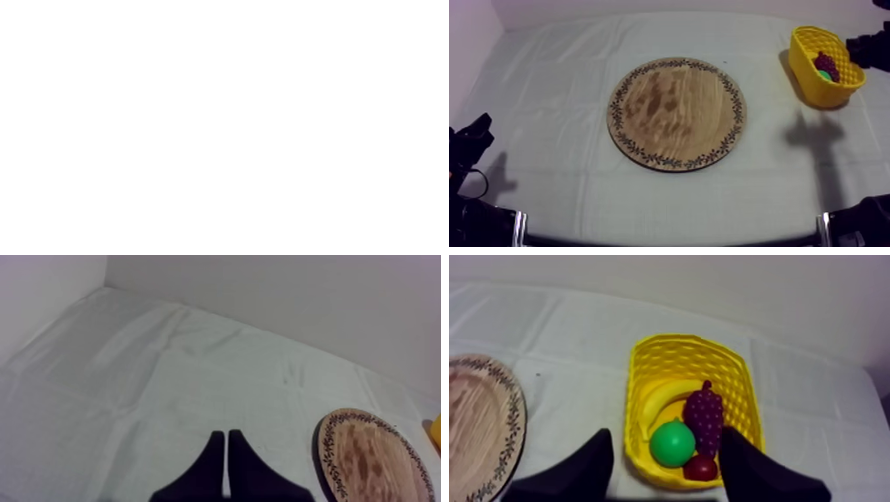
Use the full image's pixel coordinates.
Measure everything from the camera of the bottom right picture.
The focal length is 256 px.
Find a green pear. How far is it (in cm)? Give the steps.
Position in the image: (672, 443)
Opposite edges: (656, 461), (688, 428)
Size in pixels = sqrt((688 - 656)^2 + (461 - 428)^2) = 46 px
Actual size ≈ 6.2 cm
Distance from the camera = focal length * actual size / size in pixels = 256 * 6.2 / 46 = 34.5 cm
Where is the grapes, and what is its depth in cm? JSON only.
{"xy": [703, 416], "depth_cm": 36.9}
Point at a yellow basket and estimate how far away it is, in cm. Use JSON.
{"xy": [675, 344], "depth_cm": 38.3}
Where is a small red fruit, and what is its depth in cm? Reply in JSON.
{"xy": [700, 467], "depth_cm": 31.3}
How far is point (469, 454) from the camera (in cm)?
28.0
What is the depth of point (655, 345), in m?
0.37
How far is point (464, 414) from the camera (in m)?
0.31
